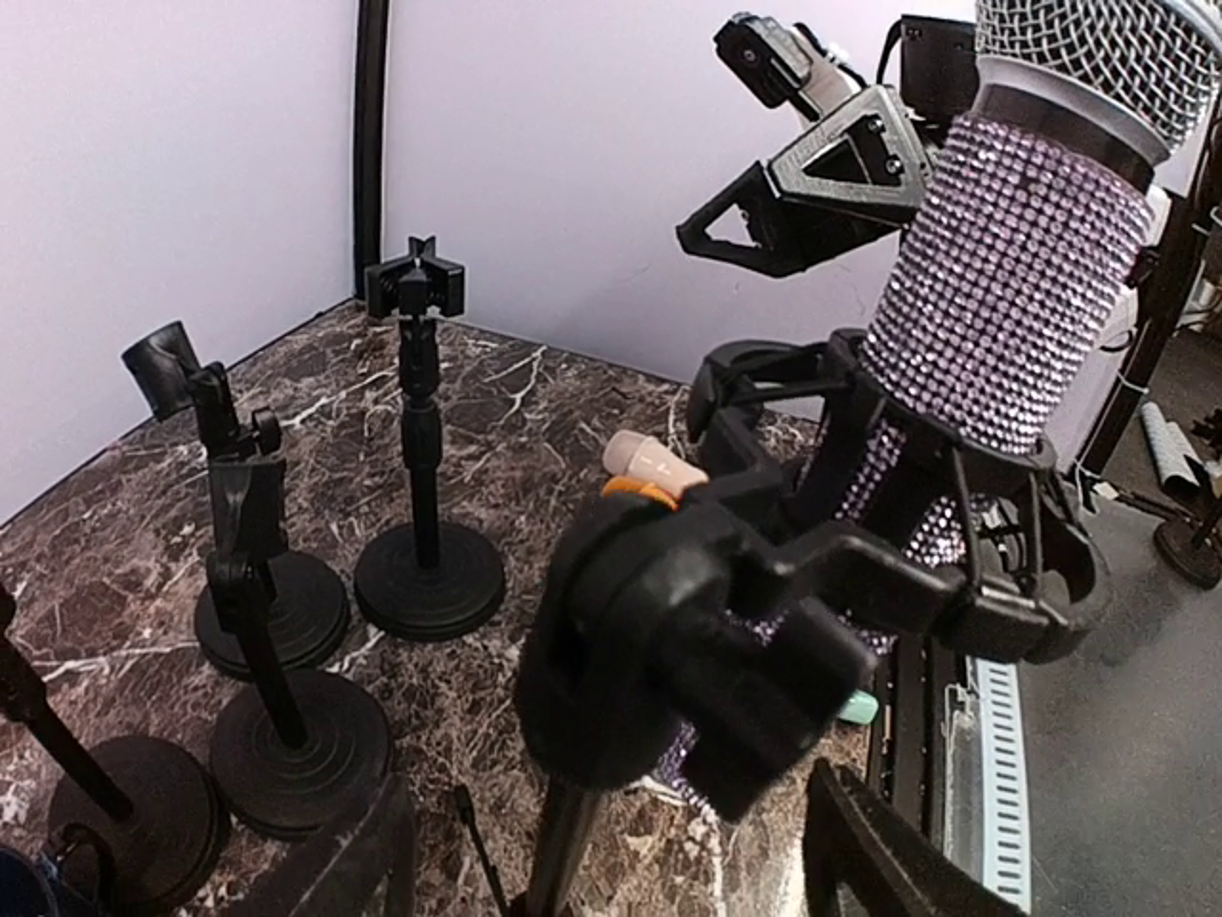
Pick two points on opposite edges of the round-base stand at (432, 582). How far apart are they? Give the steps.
True span ≈ 10.3 cm
Endpoints: (356, 589), (503, 576)
Apparent span = √((503 - 356)² + (589 - 576)²) = 148 px
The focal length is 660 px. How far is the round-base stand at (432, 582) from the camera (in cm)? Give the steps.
Distance from the camera = focal length × true span / apparent span = 660 × 10.3 / 148 = 45.9 cm
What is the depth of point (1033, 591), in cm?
8.4
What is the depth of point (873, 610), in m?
0.08
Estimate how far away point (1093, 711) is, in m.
0.40
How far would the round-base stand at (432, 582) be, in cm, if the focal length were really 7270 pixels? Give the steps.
Distance from the camera = focal length × true span / apparent span = 7270 × 10.3 / 148 = 506.0 cm
